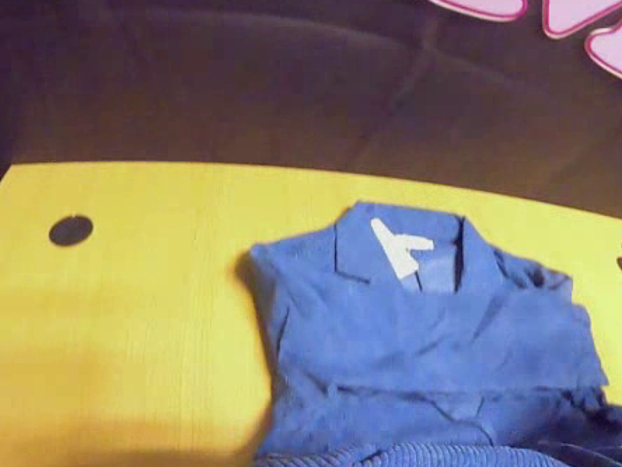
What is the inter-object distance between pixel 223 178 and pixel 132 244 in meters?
0.161

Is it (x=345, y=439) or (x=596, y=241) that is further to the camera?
(x=596, y=241)

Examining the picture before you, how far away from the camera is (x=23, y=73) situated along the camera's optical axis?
0.364 meters

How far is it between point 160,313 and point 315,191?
0.902ft

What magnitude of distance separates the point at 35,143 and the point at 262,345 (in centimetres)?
37.6

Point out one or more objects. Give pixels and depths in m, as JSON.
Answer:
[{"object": "pale wooden table", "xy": [59, 393], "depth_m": 0.347}]

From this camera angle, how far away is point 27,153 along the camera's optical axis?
46.0 centimetres

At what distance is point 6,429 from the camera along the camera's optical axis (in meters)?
0.308

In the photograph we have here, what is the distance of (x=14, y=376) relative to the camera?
0.350 meters

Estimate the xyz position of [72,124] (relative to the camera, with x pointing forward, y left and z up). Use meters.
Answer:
(0.441, 0.264, 0.151)

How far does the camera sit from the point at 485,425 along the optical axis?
37.0 centimetres

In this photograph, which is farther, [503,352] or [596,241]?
[596,241]

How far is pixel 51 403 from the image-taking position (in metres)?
0.338

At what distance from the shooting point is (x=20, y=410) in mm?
326

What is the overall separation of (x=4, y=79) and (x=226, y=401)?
0.438 m

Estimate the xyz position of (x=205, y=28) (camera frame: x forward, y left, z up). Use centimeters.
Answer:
(37.6, 9.8, 22.3)

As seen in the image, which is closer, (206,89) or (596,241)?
(206,89)

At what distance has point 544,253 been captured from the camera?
1.934ft
